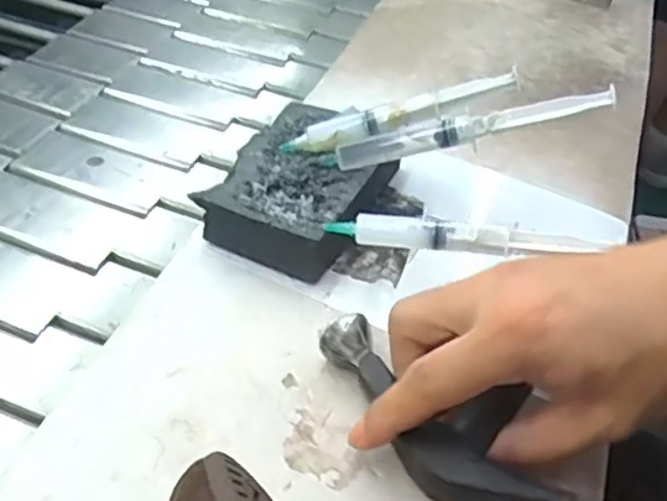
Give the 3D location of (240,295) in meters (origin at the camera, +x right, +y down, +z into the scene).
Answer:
(-0.052, 0.025, 0.398)

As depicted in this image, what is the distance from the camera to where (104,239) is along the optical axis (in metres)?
0.50

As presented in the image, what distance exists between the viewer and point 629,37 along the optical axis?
2.252ft

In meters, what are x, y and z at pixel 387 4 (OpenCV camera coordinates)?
(0.052, -0.238, 0.693)

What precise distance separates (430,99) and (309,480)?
0.23 metres

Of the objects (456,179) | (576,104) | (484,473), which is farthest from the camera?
(456,179)

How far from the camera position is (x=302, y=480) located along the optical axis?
32.0 centimetres

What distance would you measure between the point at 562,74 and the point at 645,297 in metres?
0.39

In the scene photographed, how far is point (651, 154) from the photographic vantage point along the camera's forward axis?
1.77 meters

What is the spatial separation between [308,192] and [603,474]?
0.21 m

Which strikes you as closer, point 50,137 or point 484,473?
point 484,473

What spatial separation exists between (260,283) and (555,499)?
191 mm

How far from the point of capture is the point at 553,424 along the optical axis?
300 mm

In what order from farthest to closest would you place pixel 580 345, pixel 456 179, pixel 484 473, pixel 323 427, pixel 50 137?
pixel 50 137 → pixel 456 179 → pixel 323 427 → pixel 484 473 → pixel 580 345

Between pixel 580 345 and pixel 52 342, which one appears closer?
pixel 580 345

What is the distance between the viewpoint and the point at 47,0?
0.77 metres

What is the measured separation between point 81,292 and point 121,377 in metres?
0.13

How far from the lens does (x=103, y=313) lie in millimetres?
449

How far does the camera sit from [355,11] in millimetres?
811

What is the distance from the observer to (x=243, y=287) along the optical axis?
0.40 metres

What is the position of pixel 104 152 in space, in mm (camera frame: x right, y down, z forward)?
(-185, -79, 571)

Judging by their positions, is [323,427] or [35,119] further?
[35,119]

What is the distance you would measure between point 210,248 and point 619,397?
0.24 metres
